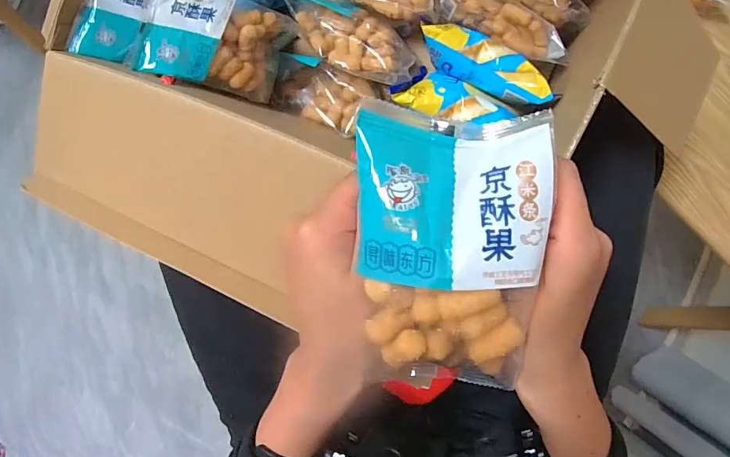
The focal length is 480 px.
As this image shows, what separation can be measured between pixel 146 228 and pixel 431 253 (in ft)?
0.837

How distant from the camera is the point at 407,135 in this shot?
0.632ft

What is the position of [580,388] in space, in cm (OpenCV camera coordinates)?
(11.3, 7.9, 22.3)

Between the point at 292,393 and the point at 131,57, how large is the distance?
0.997 ft

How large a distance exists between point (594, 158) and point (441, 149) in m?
0.176

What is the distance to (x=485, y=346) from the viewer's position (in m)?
0.203

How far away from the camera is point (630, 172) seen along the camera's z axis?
34.5 centimetres

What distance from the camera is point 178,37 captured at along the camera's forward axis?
35.5 cm

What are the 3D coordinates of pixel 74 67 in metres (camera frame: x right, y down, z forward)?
(-0.230, -0.140, 0.322)

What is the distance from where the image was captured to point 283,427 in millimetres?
236

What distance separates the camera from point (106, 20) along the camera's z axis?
13.72 inches

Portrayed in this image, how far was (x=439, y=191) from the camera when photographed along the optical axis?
7.53 inches

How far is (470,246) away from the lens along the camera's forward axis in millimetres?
181

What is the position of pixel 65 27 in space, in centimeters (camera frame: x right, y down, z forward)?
(-24.9, -18.3, 32.6)

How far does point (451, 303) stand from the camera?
193mm

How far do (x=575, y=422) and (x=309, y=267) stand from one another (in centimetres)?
15.9
